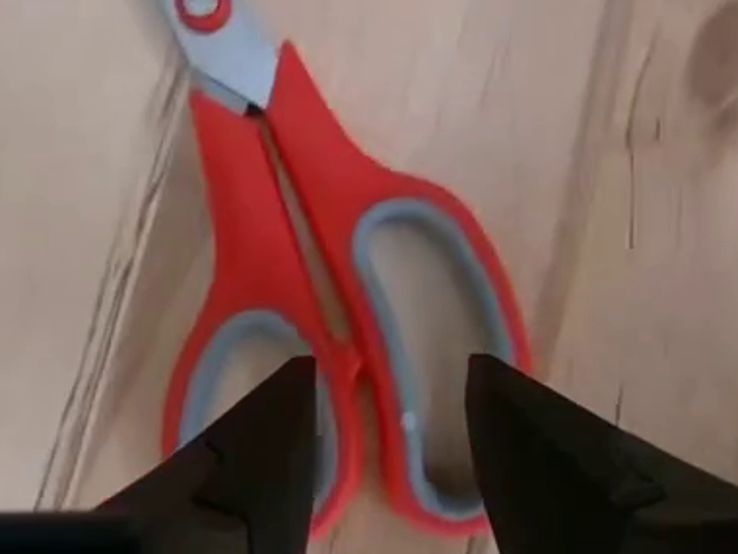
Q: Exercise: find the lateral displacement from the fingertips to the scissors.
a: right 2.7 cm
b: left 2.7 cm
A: b: left 2.7 cm
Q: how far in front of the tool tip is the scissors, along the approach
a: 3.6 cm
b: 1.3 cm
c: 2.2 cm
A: a: 3.6 cm
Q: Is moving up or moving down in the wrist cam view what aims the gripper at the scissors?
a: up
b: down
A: a: up
